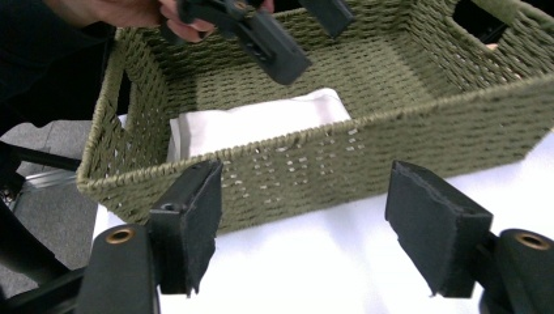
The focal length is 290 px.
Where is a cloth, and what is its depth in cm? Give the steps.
Location: (208, 131)
Edge pixels: (170, 139), (340, 99)
Size in the image = √((340 − 170)² + (139 − 99)²) = 175 px
Actual size ≈ 20.3 cm
Depth = focal length × actual size / size in the image = 290 × 20.3 / 175 = 33.6 cm
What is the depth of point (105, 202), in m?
0.198
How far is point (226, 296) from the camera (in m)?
0.245
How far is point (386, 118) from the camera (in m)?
0.191
